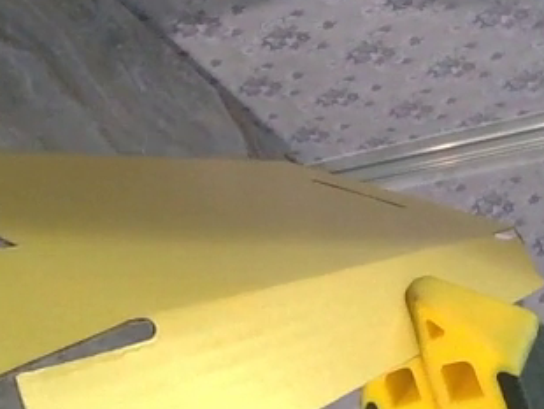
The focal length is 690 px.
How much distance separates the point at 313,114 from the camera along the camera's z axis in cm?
80.5

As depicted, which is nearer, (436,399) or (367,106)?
(436,399)

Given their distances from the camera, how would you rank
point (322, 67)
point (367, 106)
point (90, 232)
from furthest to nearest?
1. point (367, 106)
2. point (322, 67)
3. point (90, 232)

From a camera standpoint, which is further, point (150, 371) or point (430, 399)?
point (430, 399)

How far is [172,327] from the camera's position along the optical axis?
130mm

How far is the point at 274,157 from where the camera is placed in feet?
2.715

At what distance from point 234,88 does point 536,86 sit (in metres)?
0.324

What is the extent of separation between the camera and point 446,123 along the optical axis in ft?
2.649

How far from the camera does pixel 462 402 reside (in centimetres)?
18.5

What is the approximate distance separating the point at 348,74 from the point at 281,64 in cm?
7.2

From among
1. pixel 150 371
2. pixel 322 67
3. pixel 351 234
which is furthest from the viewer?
pixel 322 67

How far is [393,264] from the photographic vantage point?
0.203m

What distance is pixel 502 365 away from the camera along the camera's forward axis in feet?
0.585

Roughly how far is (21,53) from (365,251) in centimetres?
39.9

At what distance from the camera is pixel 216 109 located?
28.89 inches

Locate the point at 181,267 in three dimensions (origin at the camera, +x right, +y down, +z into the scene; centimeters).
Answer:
(-2.0, 1.4, 15.1)

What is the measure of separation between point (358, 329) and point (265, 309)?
3.5cm

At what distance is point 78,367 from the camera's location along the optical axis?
11.1 cm

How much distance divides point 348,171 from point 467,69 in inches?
8.99

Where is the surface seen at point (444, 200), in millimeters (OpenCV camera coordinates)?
(209, -4, 830)

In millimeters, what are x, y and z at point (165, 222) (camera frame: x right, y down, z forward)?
(-27, 5, 175)

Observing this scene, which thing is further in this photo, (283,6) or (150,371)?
(283,6)

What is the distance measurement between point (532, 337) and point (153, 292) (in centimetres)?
11.5
